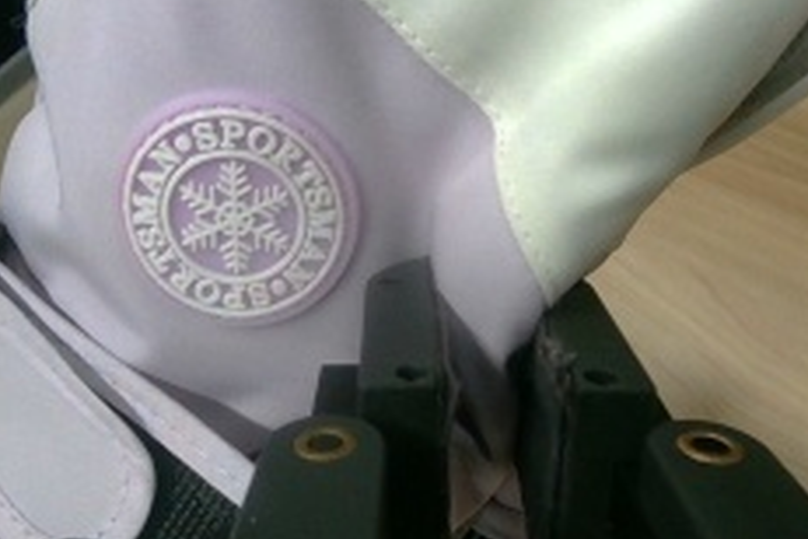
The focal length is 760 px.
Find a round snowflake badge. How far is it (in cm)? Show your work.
Position in the image: (236, 197)
Opposite edges: (127, 210), (355, 210)
Size in the image = 355 - 127 = 228 px
Real size ≈ 2.6 cm
Distance = focal length × real size / size in the image = 760 × 2.6 / 228 = 8.7 cm
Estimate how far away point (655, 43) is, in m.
0.072
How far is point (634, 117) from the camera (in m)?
0.074
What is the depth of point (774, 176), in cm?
29.6
